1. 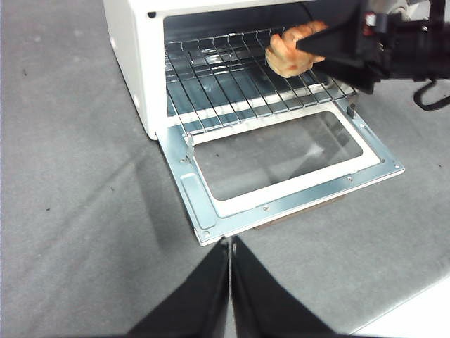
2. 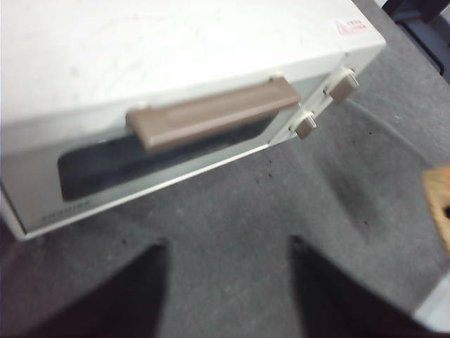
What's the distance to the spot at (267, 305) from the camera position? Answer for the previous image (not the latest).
0.074 m

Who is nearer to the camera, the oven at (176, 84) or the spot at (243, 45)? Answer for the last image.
the oven at (176, 84)

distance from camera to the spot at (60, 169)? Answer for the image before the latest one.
0.396 m

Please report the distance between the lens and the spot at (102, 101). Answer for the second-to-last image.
0.466 m

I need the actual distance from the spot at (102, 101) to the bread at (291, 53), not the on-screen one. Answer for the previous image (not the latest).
0.274 m

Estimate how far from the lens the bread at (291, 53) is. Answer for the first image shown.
0.388 m

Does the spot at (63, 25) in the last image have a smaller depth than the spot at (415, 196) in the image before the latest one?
yes

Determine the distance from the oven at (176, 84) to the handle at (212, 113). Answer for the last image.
0.030 m

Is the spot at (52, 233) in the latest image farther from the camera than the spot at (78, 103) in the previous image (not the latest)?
no

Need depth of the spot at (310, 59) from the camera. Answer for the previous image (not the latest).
0.401 m

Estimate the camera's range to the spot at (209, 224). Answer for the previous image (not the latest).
0.336 m

